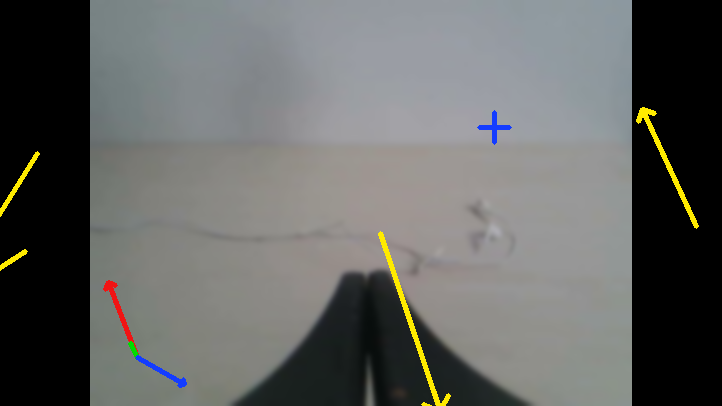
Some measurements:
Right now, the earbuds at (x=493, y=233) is thirty-nine centimetres from the gripper tips.
